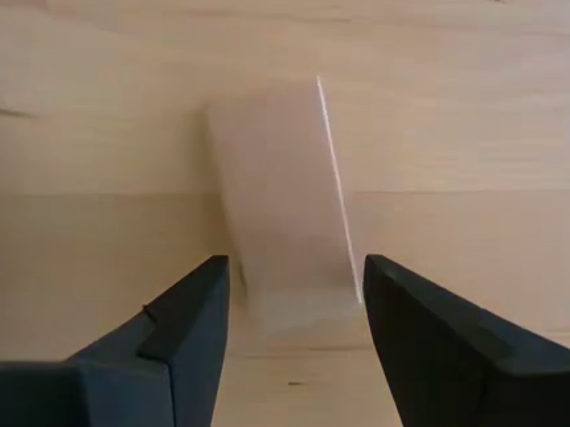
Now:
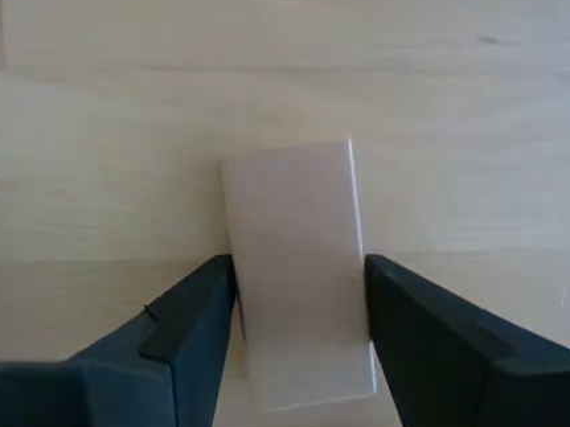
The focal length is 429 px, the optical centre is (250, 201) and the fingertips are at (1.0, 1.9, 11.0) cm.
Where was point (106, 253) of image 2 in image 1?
[119, 187]
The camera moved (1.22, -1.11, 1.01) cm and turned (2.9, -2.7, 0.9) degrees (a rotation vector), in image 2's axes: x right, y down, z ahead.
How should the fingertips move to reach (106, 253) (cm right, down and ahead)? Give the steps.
Match in image 1: (119, 187)
Lens distortion: small
Without the rotation = (119, 187) rotated by (-2.9, 2.7, -0.9) degrees = (141, 211)
Disparity in y = 211 - 253 = -42 px
Pixels from centre = 211 - 201 = 10 px
Depth = (focal length · move down - pixels from centre · move ahead) / disparity = (429 · (-1.11) - 10 · 1.01) / (-42) = (-476.19 - 10.1) / (-42) = -486.29 / (-42) = 11.6 cm
Right of the camera = (x - centre x) · depth / focal length = (106 - 250) · 11.6 / 429 = -3.9 cm
Down from the camera = (y - centre y) · depth / focal length = (253 - 201) · 11.6 / 429 = 1.4 cm
From the fingertips = (right, down, depth) - fingertips = (-3.9, 1.4, 11.6) - (1.0, 1.9, 11.0) = (-4.9, -0.5, 0.6) cm
Is that point where the fingertips would close? maybe
